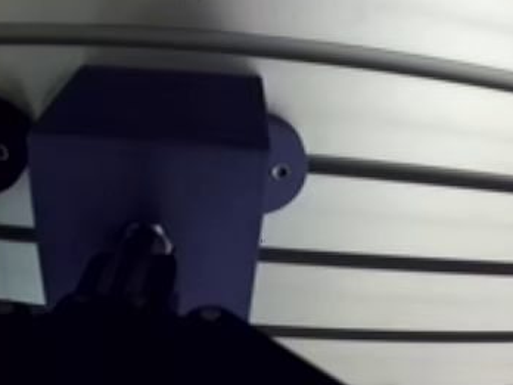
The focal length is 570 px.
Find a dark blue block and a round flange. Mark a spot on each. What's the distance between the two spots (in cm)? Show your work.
Dark blue block: at (149, 137), depth ≈ 16.7 cm
Round flange: at (288, 154), depth ≈ 23.0 cm
Gap in the image plane ≈ 4.7 cm
Depth gap = 23.0 - 16.7 = 6.3 cm
Total distance = √(gap in the image plane² + depth gap²) = √(4.7² + 6.3²) = 7.9 cm
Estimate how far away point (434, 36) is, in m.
0.213
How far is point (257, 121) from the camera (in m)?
0.184
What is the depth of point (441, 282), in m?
0.279
